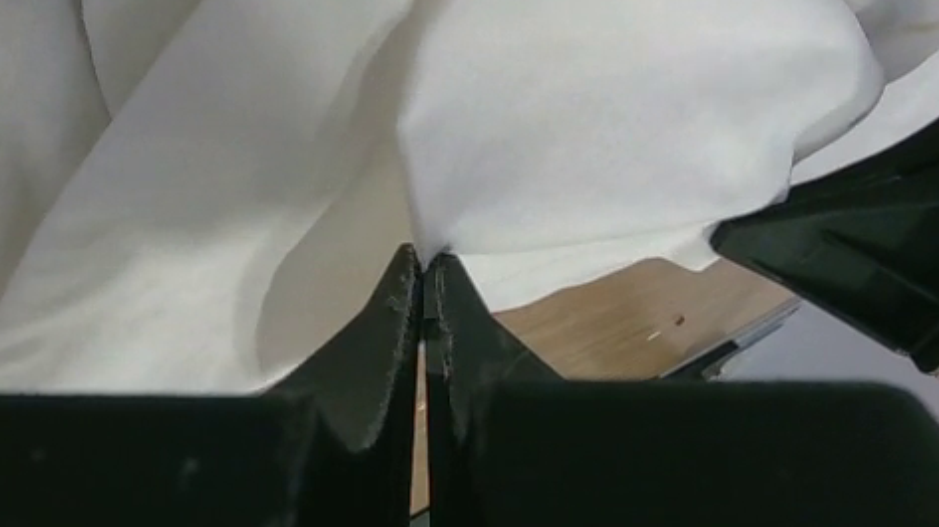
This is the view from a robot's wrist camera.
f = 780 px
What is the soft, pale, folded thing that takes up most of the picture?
It is a piece of white cloth.
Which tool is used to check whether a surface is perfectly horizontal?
A spirit level
How far does the hand need to go straight ahead to be even with the white t-shirt at (601, 58) (inches)? Roughly is fine. Number only.
2
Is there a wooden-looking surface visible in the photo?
Yes, a brown one.
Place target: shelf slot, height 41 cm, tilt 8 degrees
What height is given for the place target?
41 cm
The white t-shirt at (601, 58) left of the gripper?
No.
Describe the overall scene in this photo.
The black jaws of a gripper pinch a piece of white fabric that fills most of the view. Another dark, pointed tool reaches in from the right and also meets the cloth. Part of a brown, wood-like surface shows below.
